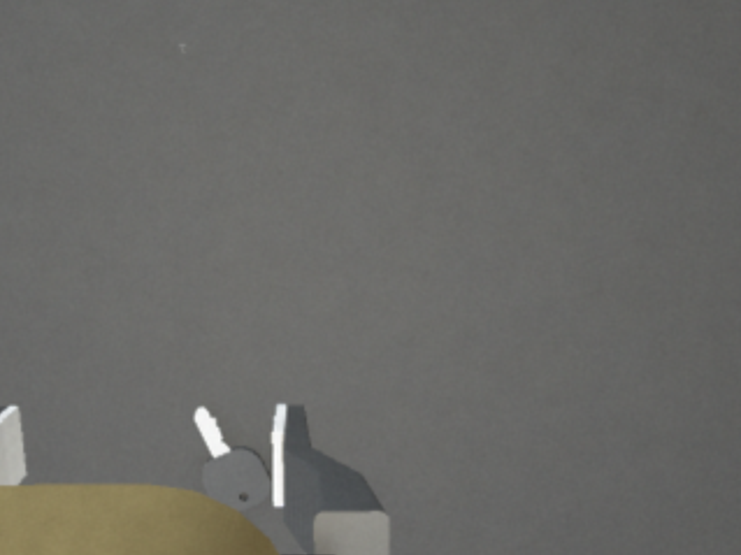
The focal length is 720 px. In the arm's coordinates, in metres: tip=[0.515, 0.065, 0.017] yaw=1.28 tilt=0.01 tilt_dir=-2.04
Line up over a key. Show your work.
Key: at (231, 467)
Where the gripper would land: (216, 329)
Error right in the picture ≈ 0.005 m
Error up in the picture ≈ -0.057 m
Picture right, in the arm's axes = (cos(yaw), sin(yaw)) = (cos(1.28), sin(1.28)) = (0.287, 0.958)
Picture up, in the arm's axes = (-sin(yaw), cos(yaw)) = (-0.958, 0.287)
Move = error right × picture right + error up × picture up = 0.005 × (0.287, 0.958) + (-0.057) × (-0.958, 0.287) = (0.056, -0.012) m
Goal = tip + move = (0.515, 0.065) + (0.056, -0.012) = (0.571, 0.053) m
Length of the move = √(0.056² + (-0.012)²) = 0.057 m
Already lined up (within 0.02 m)? 0.057 ≥ 0.02, so no
